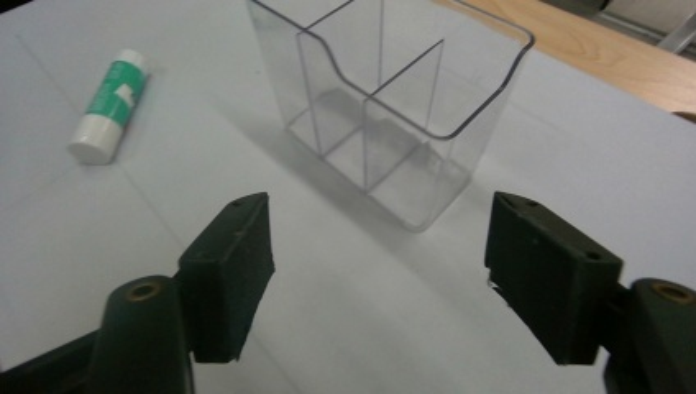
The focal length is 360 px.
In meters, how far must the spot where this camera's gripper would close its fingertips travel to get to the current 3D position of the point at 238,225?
0.046

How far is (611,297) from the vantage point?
69 millimetres

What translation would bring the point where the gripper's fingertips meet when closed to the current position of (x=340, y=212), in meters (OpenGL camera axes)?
(-0.013, -0.004, -0.112)

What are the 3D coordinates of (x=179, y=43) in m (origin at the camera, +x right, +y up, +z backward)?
(-0.152, 0.139, -0.322)

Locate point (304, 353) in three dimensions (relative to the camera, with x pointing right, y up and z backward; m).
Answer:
(-0.022, -0.081, -0.182)

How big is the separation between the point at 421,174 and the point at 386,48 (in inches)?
3.56

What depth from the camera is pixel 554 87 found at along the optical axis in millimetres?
269

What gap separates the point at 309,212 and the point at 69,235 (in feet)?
0.502

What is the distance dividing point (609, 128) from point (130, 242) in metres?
0.327

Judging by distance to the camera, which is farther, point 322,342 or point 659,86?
point 659,86

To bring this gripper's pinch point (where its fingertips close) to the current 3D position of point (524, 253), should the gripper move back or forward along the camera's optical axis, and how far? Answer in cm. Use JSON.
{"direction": "back", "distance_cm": 2.8}

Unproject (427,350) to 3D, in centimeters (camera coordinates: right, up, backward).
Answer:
(4.1, -7.8, -18.1)

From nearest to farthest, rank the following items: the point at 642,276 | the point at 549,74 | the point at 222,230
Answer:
the point at 222,230, the point at 642,276, the point at 549,74

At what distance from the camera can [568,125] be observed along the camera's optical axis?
9.85 inches

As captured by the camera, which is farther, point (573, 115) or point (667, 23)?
point (667, 23)

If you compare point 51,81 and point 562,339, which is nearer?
point 562,339

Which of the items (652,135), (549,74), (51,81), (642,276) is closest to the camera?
(642,276)

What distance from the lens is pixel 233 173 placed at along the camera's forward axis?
0.243m

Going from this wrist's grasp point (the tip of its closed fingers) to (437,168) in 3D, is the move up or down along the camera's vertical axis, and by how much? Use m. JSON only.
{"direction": "up", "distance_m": 0.019}

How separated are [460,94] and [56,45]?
14.46 inches

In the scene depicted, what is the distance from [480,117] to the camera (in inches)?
5.97

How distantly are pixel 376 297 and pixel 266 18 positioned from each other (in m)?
0.153

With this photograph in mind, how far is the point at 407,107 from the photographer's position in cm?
20.2

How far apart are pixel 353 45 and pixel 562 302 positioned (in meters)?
0.169

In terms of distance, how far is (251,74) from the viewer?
0.966 ft

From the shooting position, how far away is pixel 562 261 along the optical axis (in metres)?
0.071

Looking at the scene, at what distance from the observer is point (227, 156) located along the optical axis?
0.823 ft
